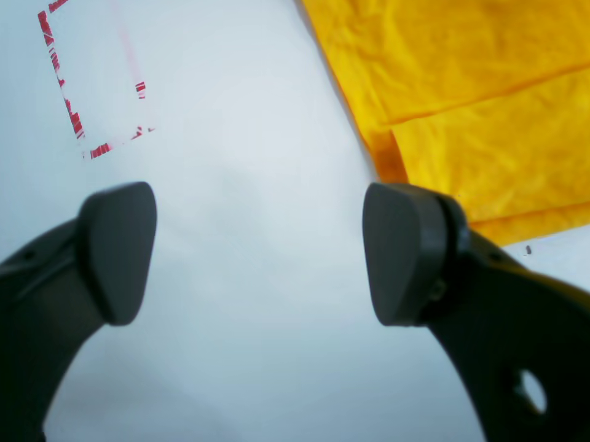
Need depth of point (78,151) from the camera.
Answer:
0.294 m
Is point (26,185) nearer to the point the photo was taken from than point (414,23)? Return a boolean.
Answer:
false
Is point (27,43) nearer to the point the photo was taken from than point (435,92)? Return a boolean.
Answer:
false
